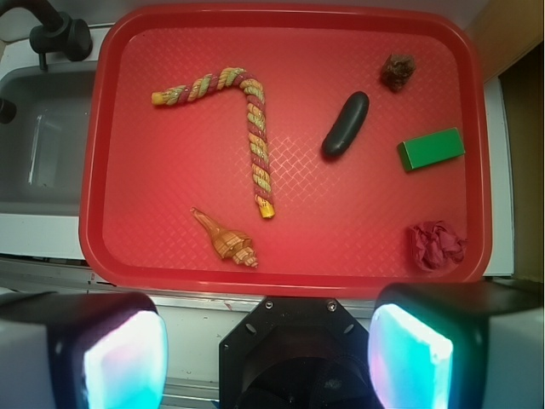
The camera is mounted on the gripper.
the seashell at <226, 241> to the red paper ball at <436, 244> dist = 199 mm
the dark blue capsule at <346, 123> grasp width = 25 mm
the red paper ball at <436, 244> depth value = 254 mm
